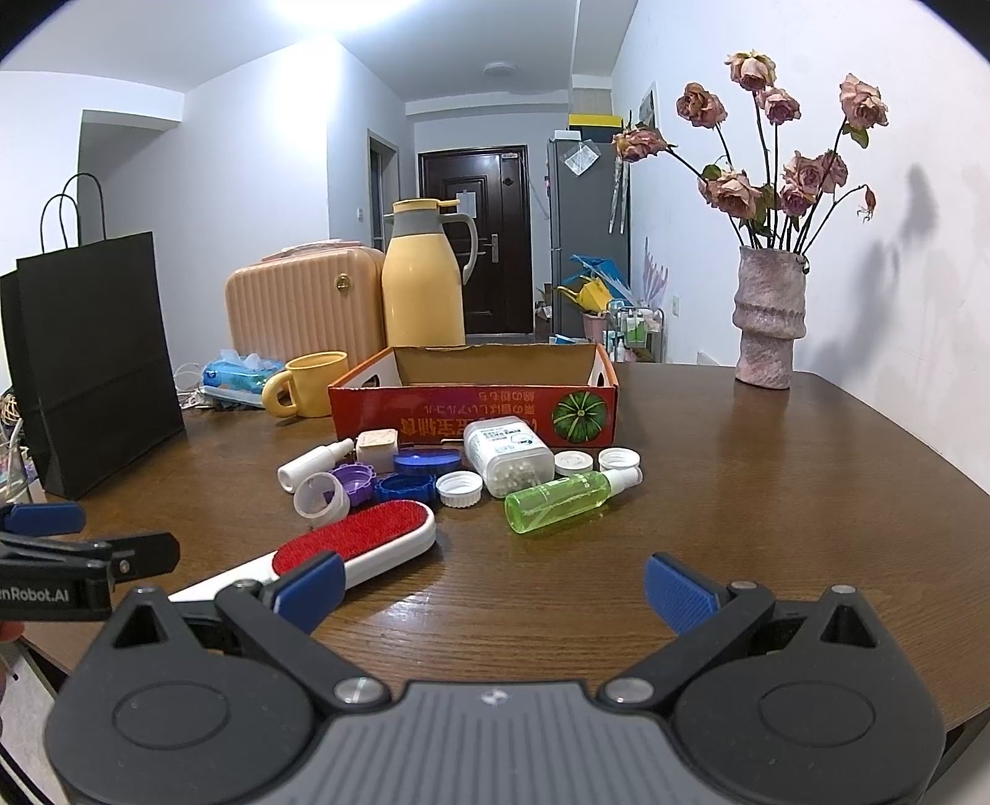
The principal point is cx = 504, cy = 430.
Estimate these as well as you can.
Relative to the camera, where is the green bottle? Axes are x right, y down, z forward; units are centimeters.
Answer: (5.2, 4.1, 36.3)
